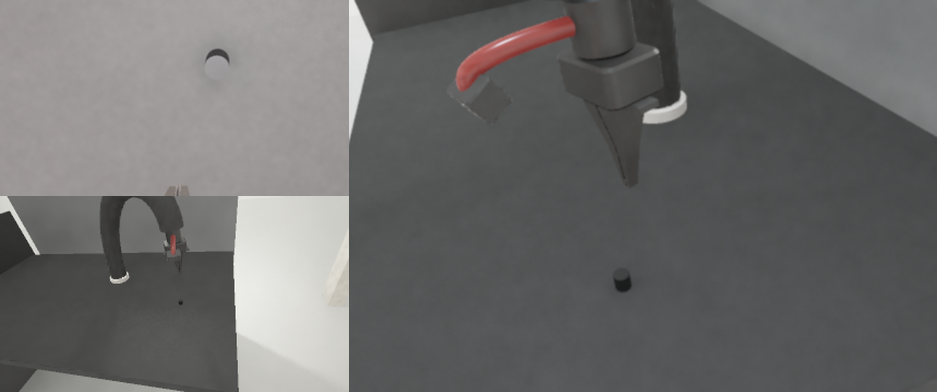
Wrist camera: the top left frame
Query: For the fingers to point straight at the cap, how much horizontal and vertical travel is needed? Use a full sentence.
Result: Depth aside, aligning with the cap needs a move of 1.7 cm to the right and 2.2 cm up.
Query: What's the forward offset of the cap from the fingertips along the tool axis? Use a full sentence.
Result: In the pointing direction, the distance still to close between the jaws and the cap is 10.3 cm.
